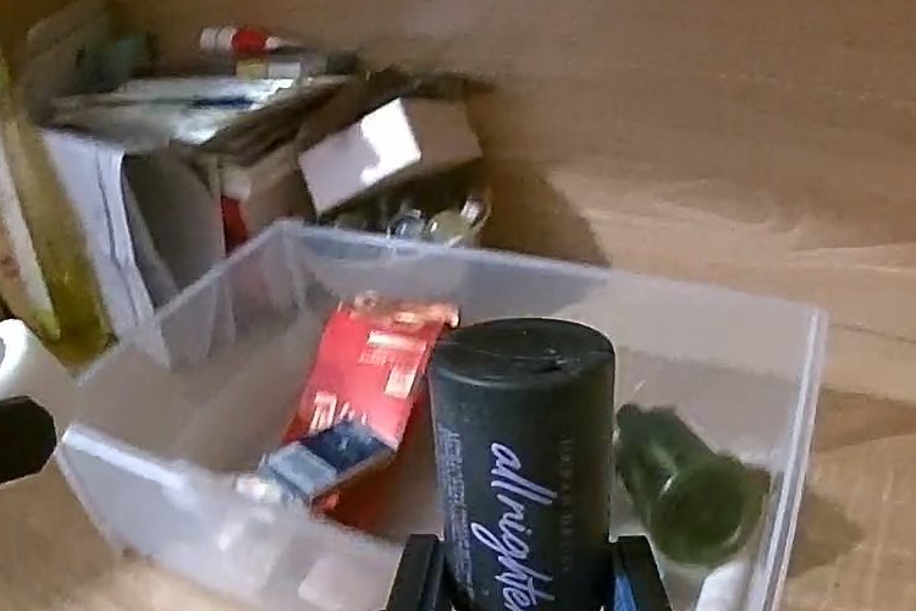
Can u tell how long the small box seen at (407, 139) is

9.6 cm

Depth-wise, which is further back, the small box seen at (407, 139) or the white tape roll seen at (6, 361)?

the small box

